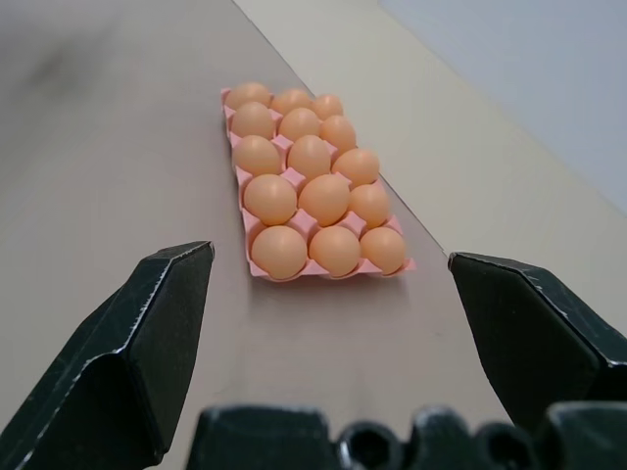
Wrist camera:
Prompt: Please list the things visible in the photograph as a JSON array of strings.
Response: ["eggs", "pink egg carton", "grey surface", "black gripper fingers"]

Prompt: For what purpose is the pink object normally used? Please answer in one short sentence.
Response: It is normally used to hold and protect eggs.

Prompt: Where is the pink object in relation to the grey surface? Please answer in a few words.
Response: On top of the grey surface.

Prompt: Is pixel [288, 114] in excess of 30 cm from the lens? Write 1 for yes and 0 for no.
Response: 1

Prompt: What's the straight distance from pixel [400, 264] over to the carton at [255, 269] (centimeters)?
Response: 11.6 cm

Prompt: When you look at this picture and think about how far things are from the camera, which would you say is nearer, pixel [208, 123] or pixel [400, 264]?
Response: pixel [400, 264]

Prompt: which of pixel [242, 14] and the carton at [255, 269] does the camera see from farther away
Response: pixel [242, 14]

